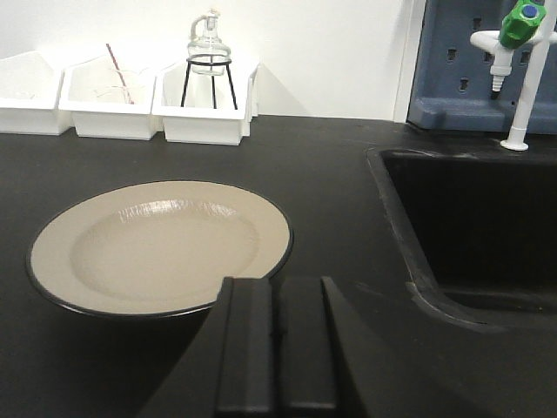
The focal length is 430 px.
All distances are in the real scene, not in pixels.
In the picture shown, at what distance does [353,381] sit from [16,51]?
106.5 cm

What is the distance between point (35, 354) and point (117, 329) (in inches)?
2.30

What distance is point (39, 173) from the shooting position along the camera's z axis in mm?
615

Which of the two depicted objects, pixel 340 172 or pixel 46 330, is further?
pixel 340 172

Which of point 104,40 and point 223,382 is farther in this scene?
point 104,40

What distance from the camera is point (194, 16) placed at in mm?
863

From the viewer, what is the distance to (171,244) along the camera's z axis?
413mm

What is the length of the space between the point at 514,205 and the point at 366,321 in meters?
0.526

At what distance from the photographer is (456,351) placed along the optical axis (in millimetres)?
338

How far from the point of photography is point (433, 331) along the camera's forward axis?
0.357m

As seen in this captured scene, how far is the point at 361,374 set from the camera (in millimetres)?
75

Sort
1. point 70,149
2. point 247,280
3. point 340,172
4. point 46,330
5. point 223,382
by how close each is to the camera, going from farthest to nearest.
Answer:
point 70,149 → point 340,172 → point 46,330 → point 247,280 → point 223,382

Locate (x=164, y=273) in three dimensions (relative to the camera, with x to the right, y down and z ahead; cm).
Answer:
(-9.9, 6.8, 37.6)

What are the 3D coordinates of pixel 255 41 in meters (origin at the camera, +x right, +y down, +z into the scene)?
(-0.045, -0.312, 0.876)

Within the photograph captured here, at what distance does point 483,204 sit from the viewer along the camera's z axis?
0.762 m

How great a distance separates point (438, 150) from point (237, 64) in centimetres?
41.4

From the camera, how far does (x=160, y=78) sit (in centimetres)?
73.1
